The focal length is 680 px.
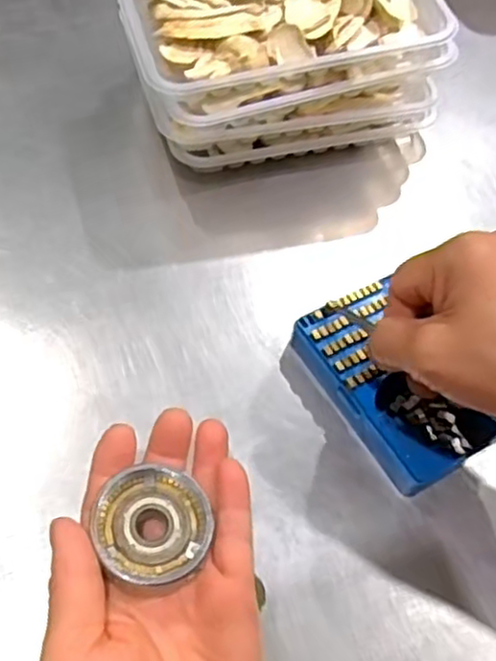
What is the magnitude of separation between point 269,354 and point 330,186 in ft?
0.472

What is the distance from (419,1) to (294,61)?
0.093 m

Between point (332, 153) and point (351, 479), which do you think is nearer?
point (351, 479)

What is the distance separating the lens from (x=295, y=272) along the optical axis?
40.8 centimetres

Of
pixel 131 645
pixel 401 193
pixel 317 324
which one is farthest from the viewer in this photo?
pixel 401 193

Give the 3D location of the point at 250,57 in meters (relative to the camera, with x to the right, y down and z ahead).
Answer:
(0.001, -0.153, 0.385)

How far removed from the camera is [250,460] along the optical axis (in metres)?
0.343

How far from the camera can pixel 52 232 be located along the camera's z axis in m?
0.409

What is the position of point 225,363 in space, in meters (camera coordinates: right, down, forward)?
(-0.012, 0.018, 0.368)

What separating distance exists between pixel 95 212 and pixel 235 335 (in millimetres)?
123

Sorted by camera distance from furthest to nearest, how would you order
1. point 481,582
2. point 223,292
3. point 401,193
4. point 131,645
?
1. point 401,193
2. point 223,292
3. point 481,582
4. point 131,645

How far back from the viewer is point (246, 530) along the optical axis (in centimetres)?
28.3

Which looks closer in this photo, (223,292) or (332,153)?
(223,292)

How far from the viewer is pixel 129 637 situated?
248 mm

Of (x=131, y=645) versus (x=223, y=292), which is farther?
(x=223, y=292)

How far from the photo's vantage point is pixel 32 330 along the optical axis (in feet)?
1.218

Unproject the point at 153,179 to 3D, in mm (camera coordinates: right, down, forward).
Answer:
(-61, -97, 436)

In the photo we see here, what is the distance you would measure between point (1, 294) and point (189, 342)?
0.112 metres

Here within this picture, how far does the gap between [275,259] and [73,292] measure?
0.122 m

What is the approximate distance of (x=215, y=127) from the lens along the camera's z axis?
1.321ft

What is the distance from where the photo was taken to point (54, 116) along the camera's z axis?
466mm

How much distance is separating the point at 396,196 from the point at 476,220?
0.051m

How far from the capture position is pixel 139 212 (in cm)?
42.2
